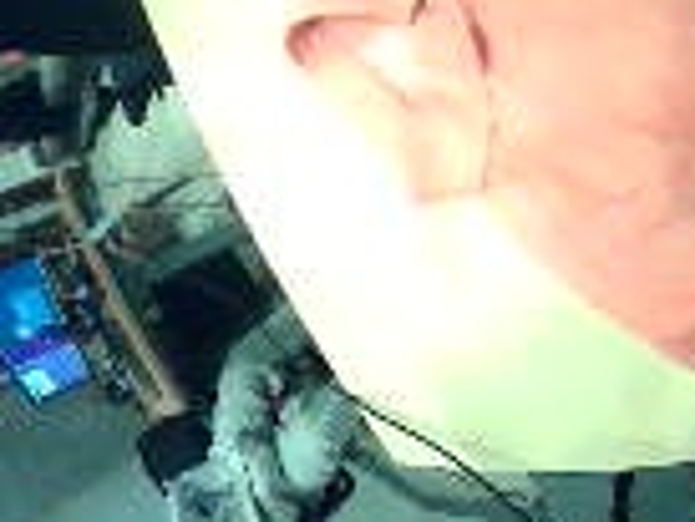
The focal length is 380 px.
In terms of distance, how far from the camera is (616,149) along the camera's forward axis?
0.158 meters

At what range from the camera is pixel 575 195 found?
0.180 metres

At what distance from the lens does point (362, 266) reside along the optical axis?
0.335m

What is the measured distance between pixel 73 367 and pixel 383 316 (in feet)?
6.558

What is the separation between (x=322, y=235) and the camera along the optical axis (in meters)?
0.353

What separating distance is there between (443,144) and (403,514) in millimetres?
2196

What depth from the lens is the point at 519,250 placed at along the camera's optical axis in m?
0.232

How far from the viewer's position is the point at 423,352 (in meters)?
0.334

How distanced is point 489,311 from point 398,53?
0.638ft

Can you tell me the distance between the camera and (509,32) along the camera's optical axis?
6.73 inches

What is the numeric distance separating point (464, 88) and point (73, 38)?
826 mm

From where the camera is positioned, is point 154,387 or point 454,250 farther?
point 154,387

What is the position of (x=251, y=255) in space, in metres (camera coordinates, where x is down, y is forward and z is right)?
(-0.020, 1.928, -0.494)

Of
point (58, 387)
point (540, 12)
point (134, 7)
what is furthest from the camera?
point (58, 387)

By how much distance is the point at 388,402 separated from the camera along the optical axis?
40.7 cm

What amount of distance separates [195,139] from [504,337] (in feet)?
6.269

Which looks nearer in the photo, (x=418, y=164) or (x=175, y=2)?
(x=418, y=164)

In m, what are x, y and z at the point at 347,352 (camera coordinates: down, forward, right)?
(0.100, 0.411, -0.001)

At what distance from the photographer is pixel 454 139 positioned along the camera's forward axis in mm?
224

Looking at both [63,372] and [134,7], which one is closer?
[134,7]

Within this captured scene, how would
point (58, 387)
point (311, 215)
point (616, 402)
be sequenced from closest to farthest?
point (616, 402)
point (311, 215)
point (58, 387)

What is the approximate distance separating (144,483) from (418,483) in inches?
58.32

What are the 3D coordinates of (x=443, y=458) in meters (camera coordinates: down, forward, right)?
(0.221, 0.391, 0.102)
